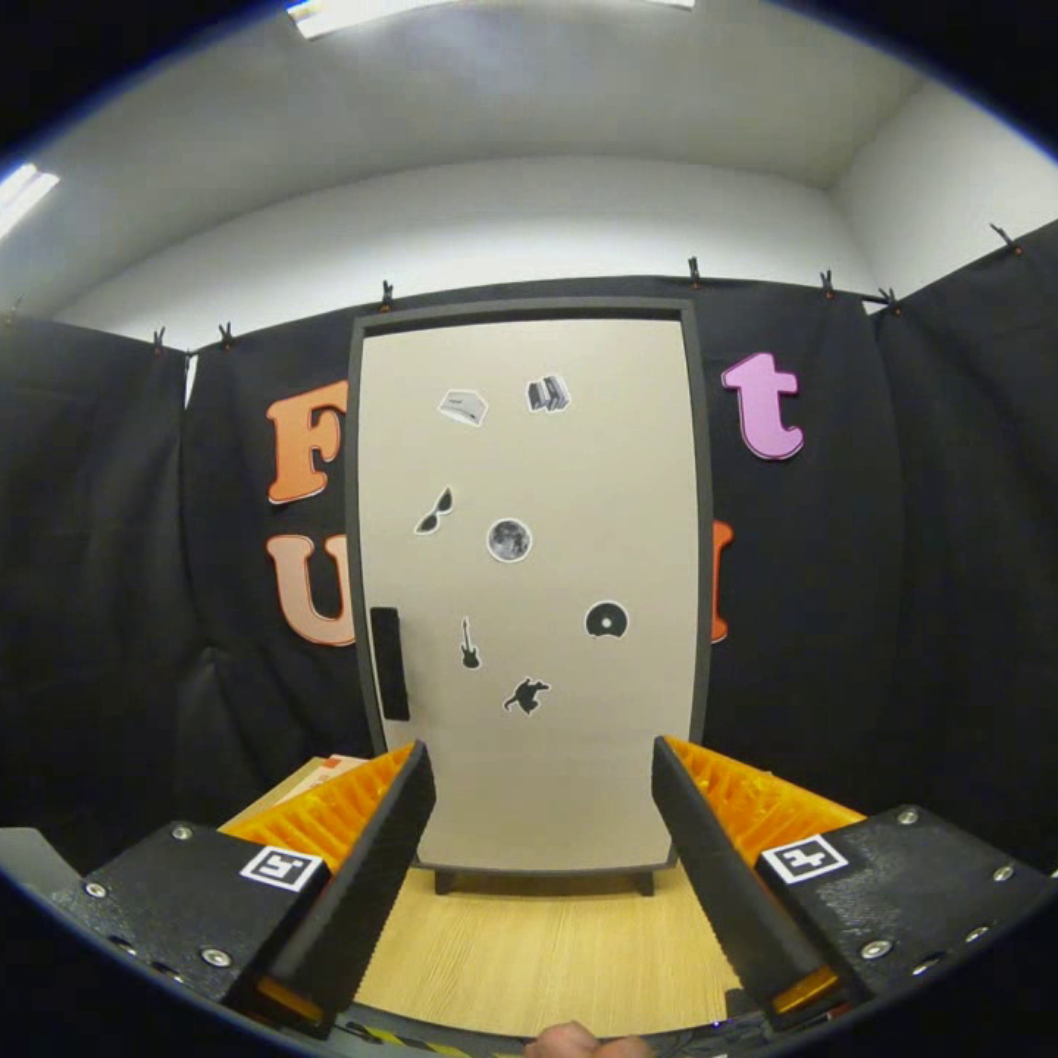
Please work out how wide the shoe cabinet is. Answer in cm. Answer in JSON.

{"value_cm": 36.3}

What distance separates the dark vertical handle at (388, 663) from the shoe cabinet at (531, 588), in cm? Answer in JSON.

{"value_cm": 16.5}

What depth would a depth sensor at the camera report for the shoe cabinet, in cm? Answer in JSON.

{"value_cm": 45.0}

